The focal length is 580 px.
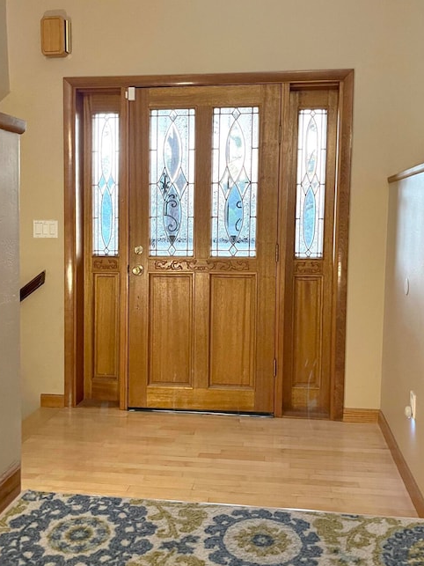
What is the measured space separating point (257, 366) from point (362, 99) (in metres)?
1.76

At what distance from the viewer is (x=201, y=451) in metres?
3.19

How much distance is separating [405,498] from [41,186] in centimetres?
278

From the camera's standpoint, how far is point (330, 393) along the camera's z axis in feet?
12.3

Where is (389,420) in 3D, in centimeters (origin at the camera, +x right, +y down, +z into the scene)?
(100, 77, 331)

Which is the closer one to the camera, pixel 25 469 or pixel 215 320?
pixel 25 469

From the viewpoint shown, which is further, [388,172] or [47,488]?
[388,172]

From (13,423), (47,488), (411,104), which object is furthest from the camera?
(411,104)

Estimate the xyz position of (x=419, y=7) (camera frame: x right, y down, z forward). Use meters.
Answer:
(1.21, -1.60, 3.38)

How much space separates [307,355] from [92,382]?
147cm

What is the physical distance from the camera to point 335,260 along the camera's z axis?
12.0 ft

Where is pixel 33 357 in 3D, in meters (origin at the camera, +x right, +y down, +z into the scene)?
(-1.18, 0.50, 3.89)

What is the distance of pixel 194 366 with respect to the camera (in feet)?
12.5

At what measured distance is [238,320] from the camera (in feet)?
12.3

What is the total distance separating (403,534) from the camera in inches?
59.3

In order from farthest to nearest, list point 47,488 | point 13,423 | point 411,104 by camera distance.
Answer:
point 411,104
point 47,488
point 13,423

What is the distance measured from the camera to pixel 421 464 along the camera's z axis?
2483 mm

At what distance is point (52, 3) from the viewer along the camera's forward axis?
364cm

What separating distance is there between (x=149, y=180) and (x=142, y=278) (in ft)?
2.08

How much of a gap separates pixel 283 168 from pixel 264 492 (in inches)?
75.6

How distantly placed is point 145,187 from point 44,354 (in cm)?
129

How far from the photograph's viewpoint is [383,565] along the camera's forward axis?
137cm

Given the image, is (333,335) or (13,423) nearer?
(13,423)
